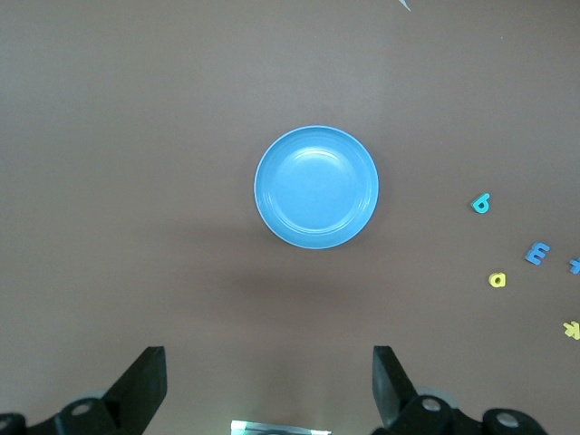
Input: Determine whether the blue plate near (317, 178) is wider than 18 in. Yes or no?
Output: no
